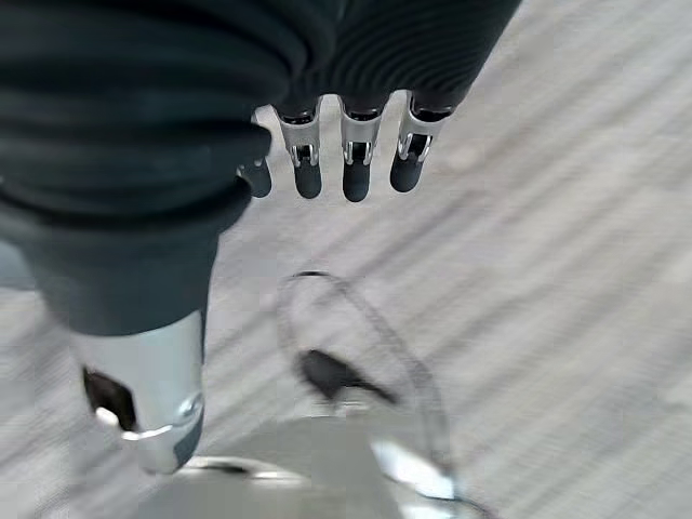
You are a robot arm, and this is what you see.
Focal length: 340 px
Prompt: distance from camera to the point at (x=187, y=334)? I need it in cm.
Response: About 6.9 cm.

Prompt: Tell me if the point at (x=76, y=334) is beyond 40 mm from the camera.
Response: Yep.

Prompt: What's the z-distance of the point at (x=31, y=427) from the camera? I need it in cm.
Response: About 66.9 cm.

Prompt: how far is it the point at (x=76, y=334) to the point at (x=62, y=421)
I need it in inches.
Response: About 31.8 in.

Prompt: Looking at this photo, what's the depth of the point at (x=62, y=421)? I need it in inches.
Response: About 26.0 in.

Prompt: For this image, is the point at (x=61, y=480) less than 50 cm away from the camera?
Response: Nope.

